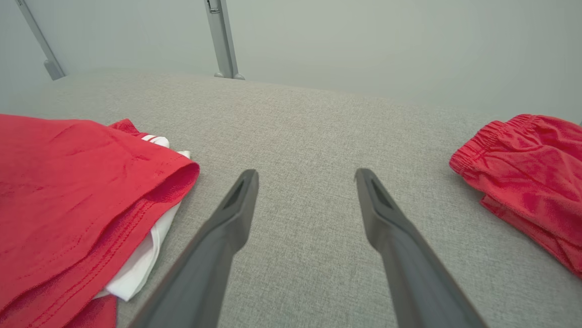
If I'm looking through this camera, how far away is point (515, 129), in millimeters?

roughly 206 millimeters

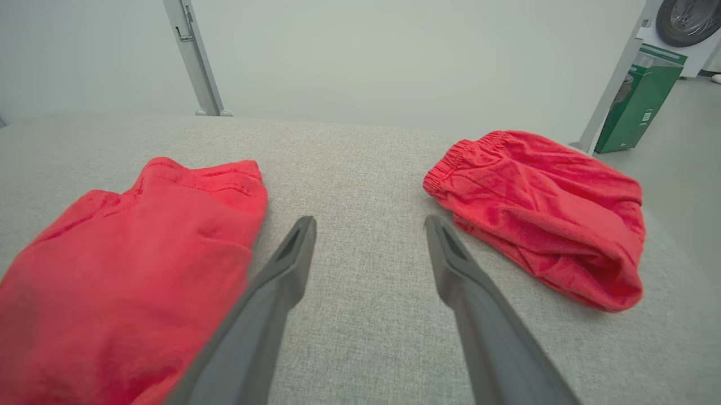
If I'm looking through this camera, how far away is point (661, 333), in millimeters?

roughly 166 millimeters

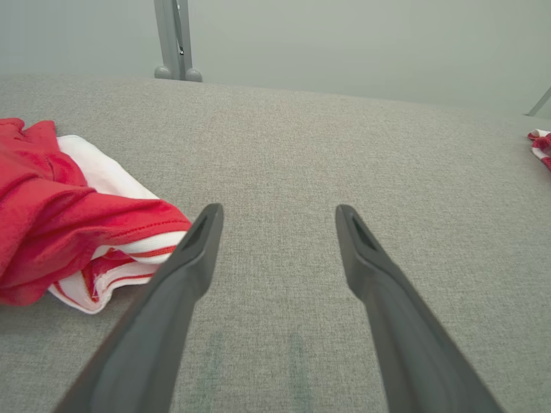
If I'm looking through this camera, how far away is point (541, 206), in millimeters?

roughly 281 millimeters

